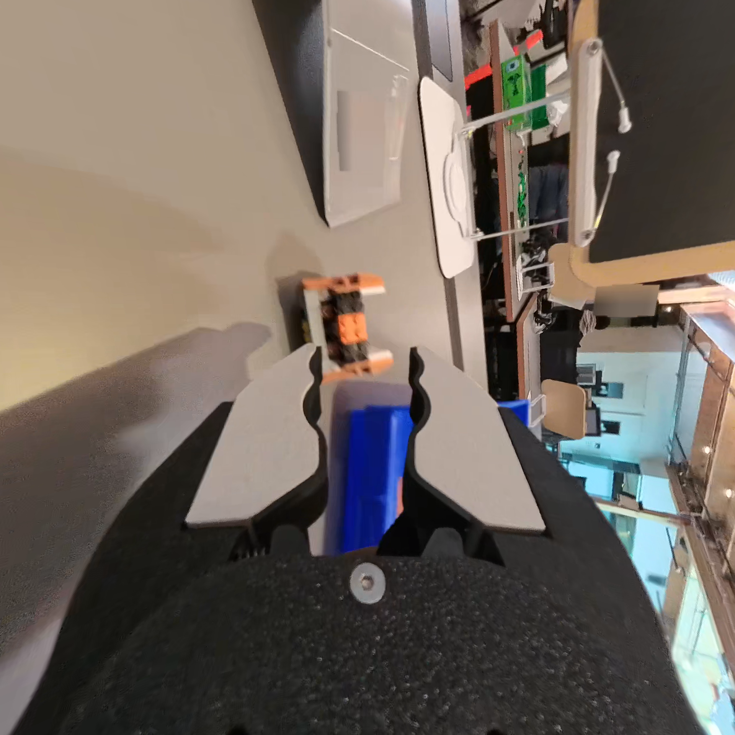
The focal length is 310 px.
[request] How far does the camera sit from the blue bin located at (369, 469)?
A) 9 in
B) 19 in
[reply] A
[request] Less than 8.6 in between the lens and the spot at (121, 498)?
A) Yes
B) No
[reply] A
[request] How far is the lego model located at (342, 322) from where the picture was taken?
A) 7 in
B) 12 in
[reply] A
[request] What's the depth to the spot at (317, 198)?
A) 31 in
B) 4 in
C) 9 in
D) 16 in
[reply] C
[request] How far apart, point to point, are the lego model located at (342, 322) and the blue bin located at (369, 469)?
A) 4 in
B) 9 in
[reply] A
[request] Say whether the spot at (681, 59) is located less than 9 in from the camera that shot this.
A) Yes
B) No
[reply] B
